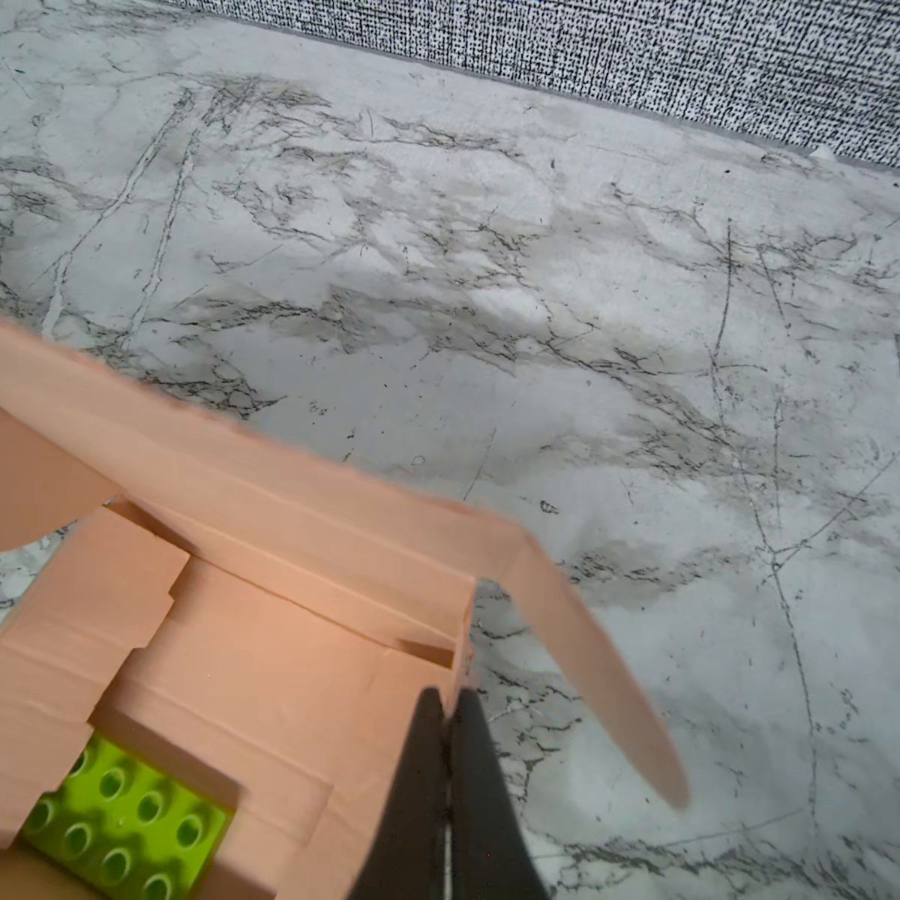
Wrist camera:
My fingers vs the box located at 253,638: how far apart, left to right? Left by 7.8 cm.
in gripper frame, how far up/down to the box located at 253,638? Down by 7.3 cm.
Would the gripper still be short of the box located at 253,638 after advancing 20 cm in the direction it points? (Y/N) N.
